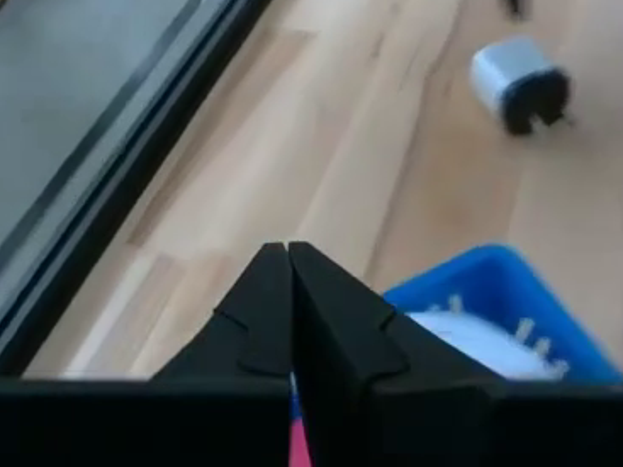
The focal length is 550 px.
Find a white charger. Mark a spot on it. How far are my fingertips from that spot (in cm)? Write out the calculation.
Where the fingertips would meet: at (290, 262), depth ≈ 11.0 cm
White charger: at (523, 87), depth ≈ 22.9 cm
Forward = object depth - fingertip depth = 22.9 - 11.0 = 11.9 cm
Right of the fingertips ≈ 10.9 cm
Down from the fingertips ≈ -5.2 cm
Total distance = sqrt(forward^2 + right^2 + down^2) = sqrt(11.9^2 + 10.9^2 + (-5.2)^2) = 17.0 cm
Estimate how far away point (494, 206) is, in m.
0.23
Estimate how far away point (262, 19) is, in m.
0.37
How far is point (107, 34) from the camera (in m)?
2.09
